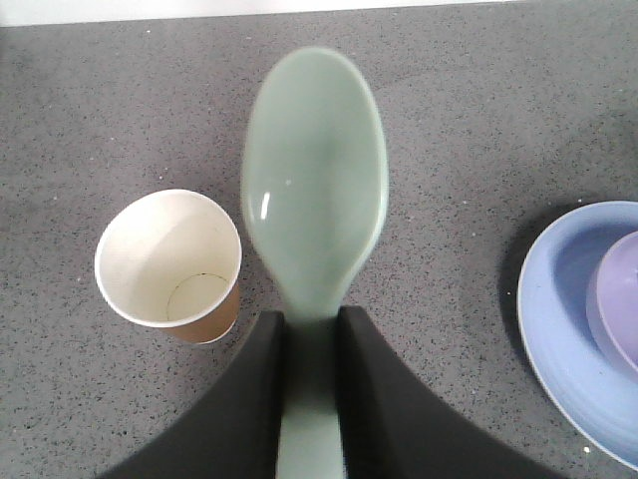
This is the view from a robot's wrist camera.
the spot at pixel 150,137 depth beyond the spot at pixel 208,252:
10.2 cm
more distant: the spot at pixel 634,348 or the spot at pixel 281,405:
the spot at pixel 634,348
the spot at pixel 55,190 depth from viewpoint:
46.4 cm
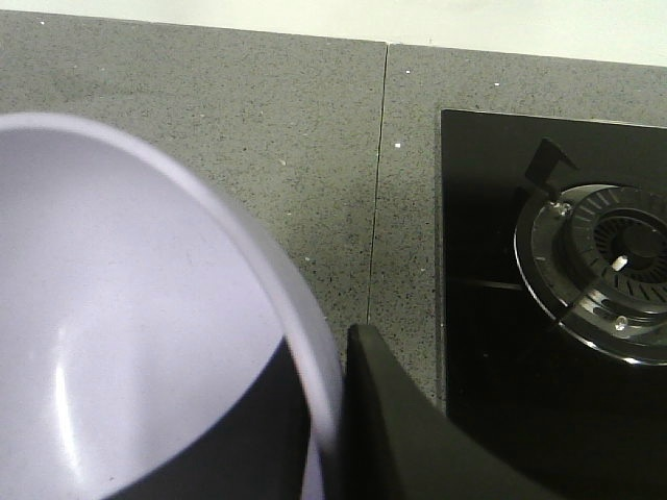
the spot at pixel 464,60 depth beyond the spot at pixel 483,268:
15.8 cm
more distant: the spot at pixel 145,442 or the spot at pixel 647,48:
the spot at pixel 647,48
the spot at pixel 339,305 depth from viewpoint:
41.4 cm
